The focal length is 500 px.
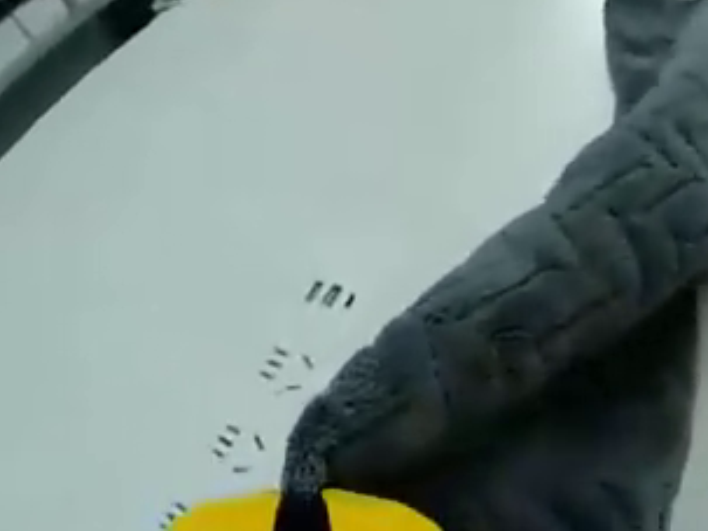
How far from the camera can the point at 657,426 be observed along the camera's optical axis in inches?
4.97

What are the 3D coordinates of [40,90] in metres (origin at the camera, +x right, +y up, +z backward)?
(-1.442, 0.840, -1.884)

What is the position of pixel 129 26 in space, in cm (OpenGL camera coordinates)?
(-114.6, 127.1, -220.3)

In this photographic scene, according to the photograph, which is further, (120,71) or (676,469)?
(120,71)

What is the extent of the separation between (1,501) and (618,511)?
292 millimetres

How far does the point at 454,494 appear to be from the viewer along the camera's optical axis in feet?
0.397

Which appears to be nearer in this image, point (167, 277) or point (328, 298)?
point (328, 298)

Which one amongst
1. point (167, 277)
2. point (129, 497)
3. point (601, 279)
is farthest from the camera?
point (167, 277)

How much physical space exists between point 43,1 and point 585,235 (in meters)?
2.244

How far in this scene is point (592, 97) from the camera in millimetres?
281

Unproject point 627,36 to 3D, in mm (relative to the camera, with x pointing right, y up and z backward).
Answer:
(198, 159, -285)

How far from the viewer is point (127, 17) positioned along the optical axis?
7.109 feet

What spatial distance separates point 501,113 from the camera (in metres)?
0.293

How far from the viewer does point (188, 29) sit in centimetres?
61.2

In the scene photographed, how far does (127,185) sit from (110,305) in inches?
5.14

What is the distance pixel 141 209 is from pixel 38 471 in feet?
0.658

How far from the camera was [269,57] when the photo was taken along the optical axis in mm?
447

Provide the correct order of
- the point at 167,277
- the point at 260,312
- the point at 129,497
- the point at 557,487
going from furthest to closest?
the point at 167,277, the point at 260,312, the point at 129,497, the point at 557,487

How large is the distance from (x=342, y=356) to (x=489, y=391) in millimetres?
96

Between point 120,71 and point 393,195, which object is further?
point 120,71

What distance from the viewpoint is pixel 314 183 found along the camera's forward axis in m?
0.298

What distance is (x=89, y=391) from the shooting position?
239 millimetres

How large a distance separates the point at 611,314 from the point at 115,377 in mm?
236
